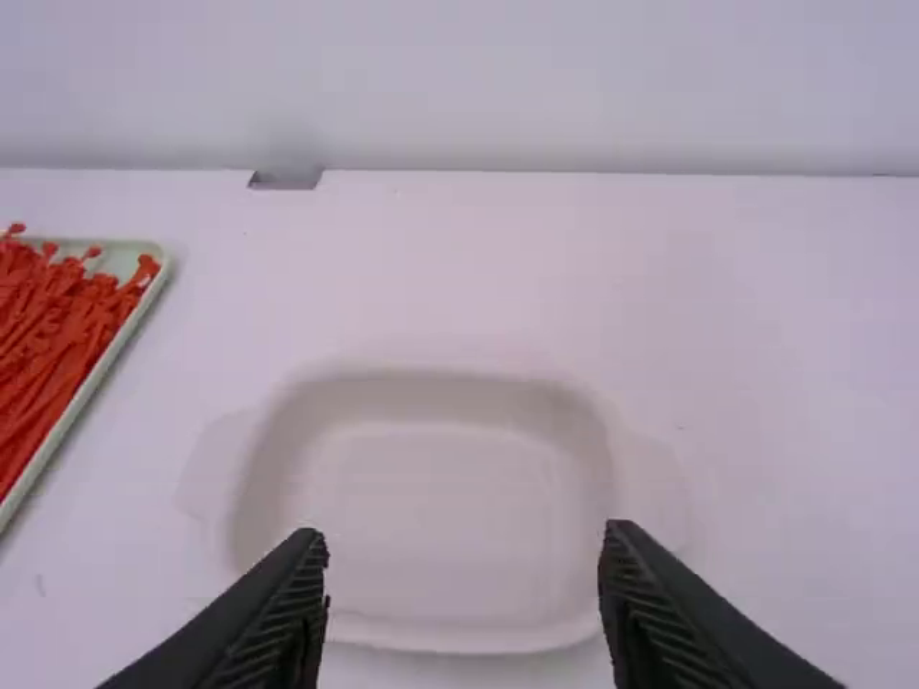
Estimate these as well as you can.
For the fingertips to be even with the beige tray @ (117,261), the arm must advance 35.2 centimeters.
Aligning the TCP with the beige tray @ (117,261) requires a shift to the left.
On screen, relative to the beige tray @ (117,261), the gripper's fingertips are lower.
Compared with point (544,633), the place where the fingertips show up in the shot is higher.
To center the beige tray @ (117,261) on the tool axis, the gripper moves 27.2 centimeters to the left and 5.5 centimeters down.
